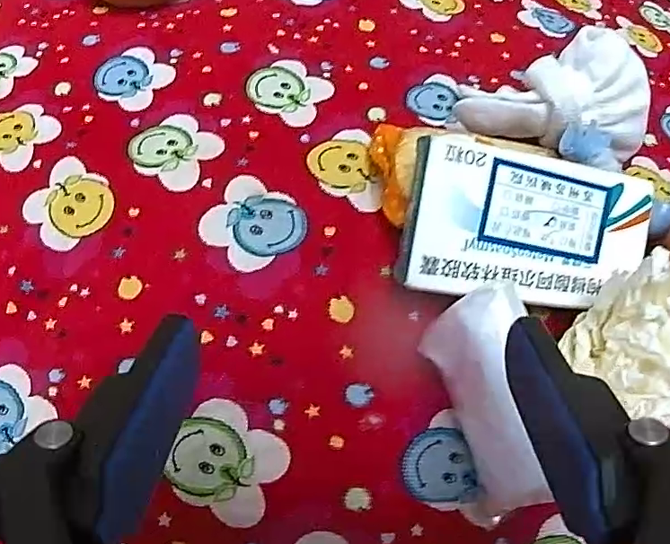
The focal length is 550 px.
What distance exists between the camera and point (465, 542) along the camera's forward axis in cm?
15.2

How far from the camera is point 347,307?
18.9 cm

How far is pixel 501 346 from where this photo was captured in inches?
5.98

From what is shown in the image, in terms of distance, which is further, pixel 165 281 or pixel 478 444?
pixel 165 281

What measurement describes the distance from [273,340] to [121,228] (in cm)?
7.1

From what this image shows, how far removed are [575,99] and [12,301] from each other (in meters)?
0.23

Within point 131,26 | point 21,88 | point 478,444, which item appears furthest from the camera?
point 131,26

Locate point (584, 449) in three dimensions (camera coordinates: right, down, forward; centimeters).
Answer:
(3.8, 2.9, 7.7)

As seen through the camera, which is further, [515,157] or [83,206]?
[83,206]

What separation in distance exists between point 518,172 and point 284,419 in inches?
4.26

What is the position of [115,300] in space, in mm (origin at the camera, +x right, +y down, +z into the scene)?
(-75, 12, 180)

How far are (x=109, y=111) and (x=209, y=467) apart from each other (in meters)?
0.15

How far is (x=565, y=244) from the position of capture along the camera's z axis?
0.17 meters

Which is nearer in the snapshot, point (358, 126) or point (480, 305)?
point (480, 305)

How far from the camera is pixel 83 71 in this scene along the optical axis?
0.23m

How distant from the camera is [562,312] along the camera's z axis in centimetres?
19.1

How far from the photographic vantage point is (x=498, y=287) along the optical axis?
0.524ft

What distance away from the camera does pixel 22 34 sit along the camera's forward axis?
0.24 metres

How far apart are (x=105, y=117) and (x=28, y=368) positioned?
0.11m

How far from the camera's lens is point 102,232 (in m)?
0.19

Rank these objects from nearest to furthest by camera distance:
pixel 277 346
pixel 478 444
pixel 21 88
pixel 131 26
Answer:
1. pixel 478 444
2. pixel 277 346
3. pixel 21 88
4. pixel 131 26

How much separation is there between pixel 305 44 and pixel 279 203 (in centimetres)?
9.7

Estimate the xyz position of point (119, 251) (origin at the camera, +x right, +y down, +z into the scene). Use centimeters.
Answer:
(-7.8, -0.5, 19.0)
